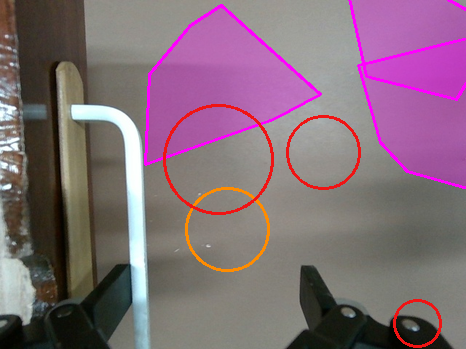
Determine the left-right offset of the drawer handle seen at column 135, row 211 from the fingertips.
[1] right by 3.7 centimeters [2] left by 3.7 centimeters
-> 2
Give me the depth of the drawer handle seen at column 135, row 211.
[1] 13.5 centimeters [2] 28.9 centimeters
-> 1
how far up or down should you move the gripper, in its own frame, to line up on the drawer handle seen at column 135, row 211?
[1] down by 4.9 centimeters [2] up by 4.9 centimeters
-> 2
